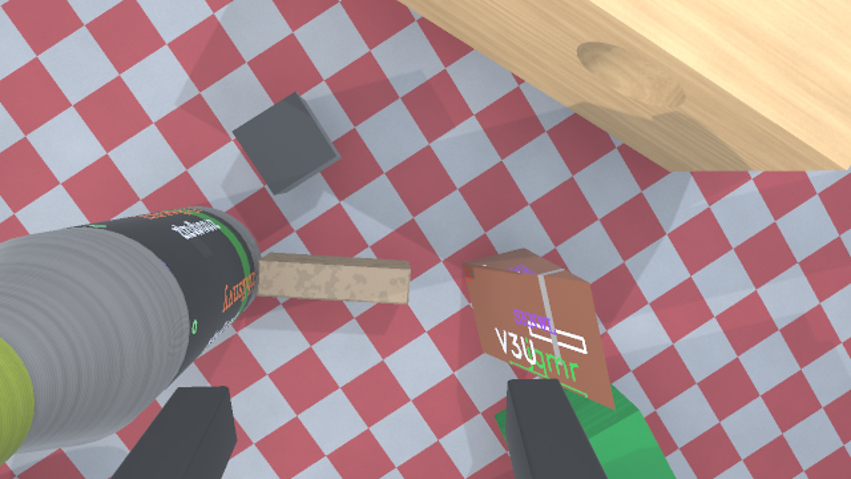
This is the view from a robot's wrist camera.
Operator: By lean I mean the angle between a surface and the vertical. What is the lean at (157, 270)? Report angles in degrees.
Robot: 0 degrees
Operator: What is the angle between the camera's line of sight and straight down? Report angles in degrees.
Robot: 8 degrees
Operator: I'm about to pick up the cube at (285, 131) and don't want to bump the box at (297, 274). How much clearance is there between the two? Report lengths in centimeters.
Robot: 2.5 centimetres
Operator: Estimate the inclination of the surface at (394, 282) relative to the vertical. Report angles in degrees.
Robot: 90 degrees
